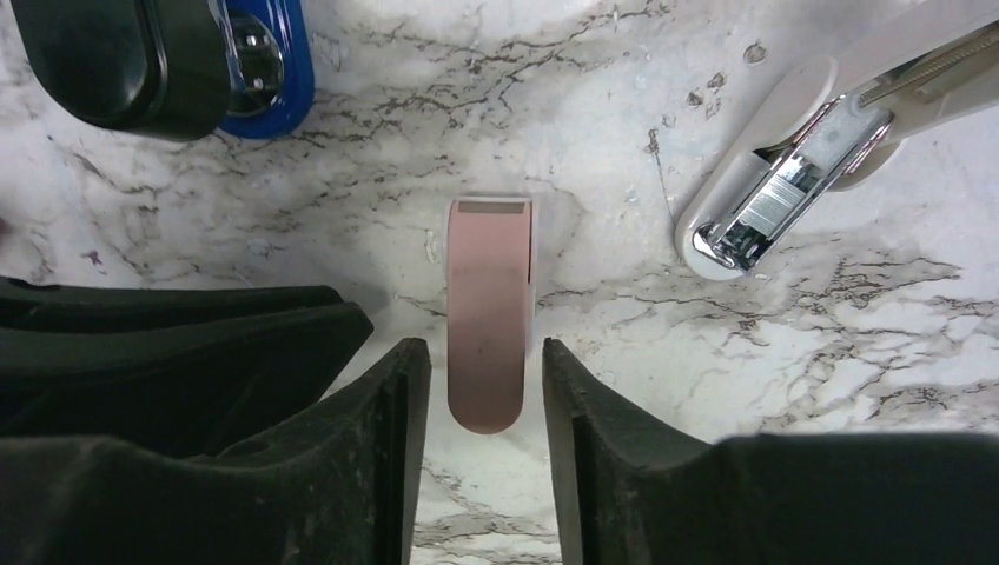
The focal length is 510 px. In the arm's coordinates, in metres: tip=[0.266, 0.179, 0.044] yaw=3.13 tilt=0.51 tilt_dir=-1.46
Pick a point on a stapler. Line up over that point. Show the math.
Stapler: at (910, 79)
Where the gripper would land: (484, 349)
Gap right in the image ≈ 0.097 m
Gap up in the image ≈ 0.072 m
Image right, in the arm's axes = (cos(yaw), sin(yaw)) = (cos(3.13), sin(3.13)) = (-1.000, 0.012)
Image up, in the arm's axes = (-sin(yaw), cos(yaw)) = (-0.012, -1.000)
Move = gap right * image right + gap up * image up = 0.097 * (-1.000, 0.012) + 0.072 * (-0.012, -1.000) = (-0.098, -0.071) m
Target = tip + move = (0.266, 0.179) + (-0.098, -0.071) = (0.168, 0.108) m
Distance to move = sqrt((-0.098)^2 + (-0.071)^2) = 0.121 m
Lined up before the move (within 0.02 m)? 0.121 >= 0.02, so no
